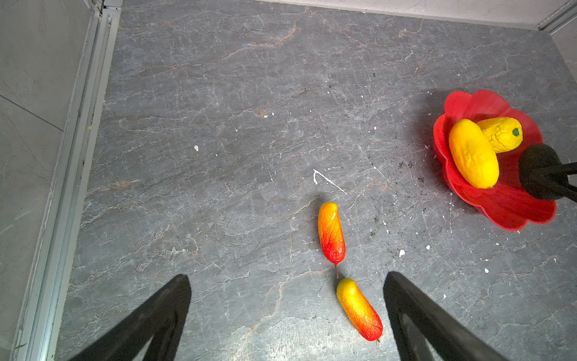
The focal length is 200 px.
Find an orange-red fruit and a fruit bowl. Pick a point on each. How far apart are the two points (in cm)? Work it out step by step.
Orange-red fruit: pixel (331, 237), depth ≈ 29.7 cm
Fruit bowl: pixel (505, 203), depth ≈ 36.7 cm
Gap in the image plane ≈ 33.5 cm
Depth gap = 36.7 - 29.7 = 7.0 cm
Distance = √(gap in the image plane² + depth gap²) = √(33.5² + 7.0²) = 34.2 cm
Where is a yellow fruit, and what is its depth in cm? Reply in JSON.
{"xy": [471, 149], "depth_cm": 35.8}
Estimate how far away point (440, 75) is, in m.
0.47
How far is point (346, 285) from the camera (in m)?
0.29
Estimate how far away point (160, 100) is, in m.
0.35
